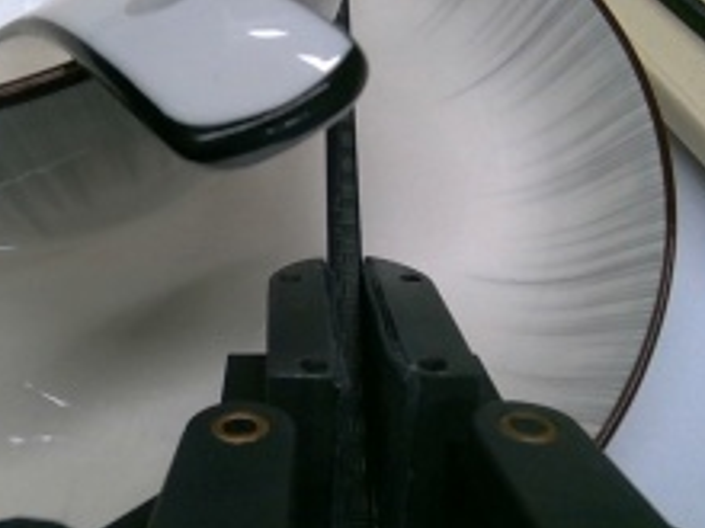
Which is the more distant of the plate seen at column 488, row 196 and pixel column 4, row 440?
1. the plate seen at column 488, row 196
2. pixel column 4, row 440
1.
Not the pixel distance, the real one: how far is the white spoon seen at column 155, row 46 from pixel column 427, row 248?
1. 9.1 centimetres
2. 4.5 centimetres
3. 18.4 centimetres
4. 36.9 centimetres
1.
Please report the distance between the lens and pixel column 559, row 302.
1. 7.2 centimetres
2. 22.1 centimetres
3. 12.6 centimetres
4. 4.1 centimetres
3.
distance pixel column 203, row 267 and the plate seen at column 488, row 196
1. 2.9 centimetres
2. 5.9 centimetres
2.
